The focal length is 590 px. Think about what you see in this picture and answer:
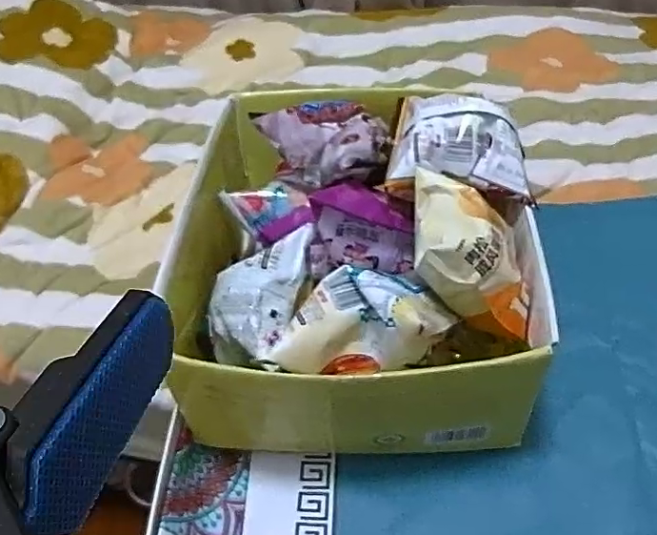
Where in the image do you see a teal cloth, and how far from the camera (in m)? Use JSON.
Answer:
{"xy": [574, 493], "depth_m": 0.371}

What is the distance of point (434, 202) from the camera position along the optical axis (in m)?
0.392

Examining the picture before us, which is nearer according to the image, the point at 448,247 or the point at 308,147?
the point at 448,247

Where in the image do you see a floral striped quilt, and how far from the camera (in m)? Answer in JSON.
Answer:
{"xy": [60, 159], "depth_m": 0.981}

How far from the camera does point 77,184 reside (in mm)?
952

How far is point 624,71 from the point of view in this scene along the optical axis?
1101 mm

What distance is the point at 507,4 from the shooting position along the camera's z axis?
4.631ft

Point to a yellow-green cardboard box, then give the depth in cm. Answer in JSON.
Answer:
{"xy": [365, 412], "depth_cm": 36.6}

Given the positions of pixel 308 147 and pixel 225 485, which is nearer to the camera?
pixel 225 485

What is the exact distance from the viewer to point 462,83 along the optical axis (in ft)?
3.655

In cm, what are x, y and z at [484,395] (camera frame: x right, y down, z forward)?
(9.3, 8.2, 35.3)

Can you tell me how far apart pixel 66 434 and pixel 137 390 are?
1.00 inches

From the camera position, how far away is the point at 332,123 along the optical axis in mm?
460

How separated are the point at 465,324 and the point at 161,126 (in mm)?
882

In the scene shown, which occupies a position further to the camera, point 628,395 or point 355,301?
point 628,395

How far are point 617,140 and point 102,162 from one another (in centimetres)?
94.0

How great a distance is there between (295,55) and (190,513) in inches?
41.06

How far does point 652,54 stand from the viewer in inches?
44.62

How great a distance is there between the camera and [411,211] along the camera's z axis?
440mm

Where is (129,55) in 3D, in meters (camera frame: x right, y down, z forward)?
(-0.470, -0.458, 1.237)
